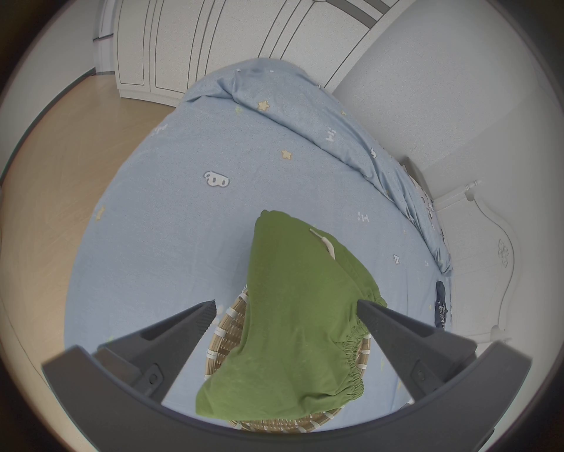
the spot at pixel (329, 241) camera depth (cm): 20
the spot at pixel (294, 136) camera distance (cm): 44
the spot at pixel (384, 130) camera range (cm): 118
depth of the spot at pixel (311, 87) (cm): 51
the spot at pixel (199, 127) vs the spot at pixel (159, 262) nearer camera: spot at pixel (159, 262)
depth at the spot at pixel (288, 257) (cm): 13
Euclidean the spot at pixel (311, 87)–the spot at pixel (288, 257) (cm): 74
